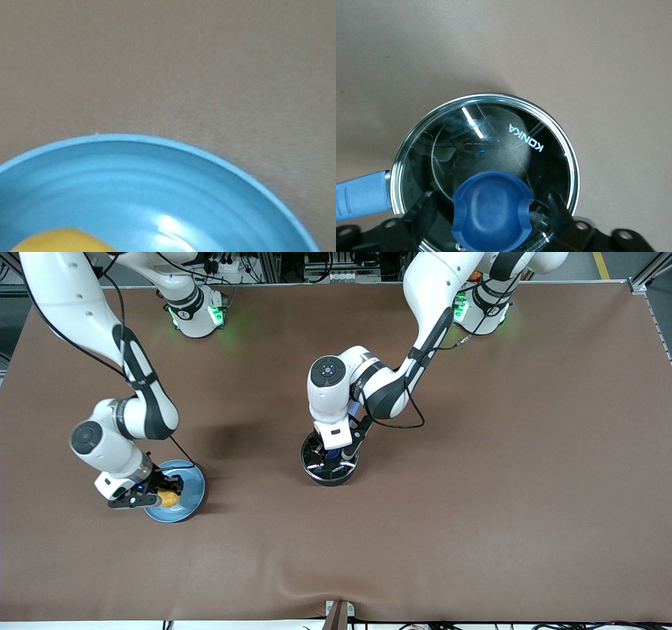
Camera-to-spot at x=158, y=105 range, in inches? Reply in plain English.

Looks like 9.0 inches.

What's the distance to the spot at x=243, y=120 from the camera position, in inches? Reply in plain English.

About 9.1 inches.

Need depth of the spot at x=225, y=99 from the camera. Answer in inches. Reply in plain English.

Looks like 9.1 inches.

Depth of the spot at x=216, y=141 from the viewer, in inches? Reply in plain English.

Depth: 9.0 inches.

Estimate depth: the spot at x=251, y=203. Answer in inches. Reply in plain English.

Its depth is about 8.2 inches.

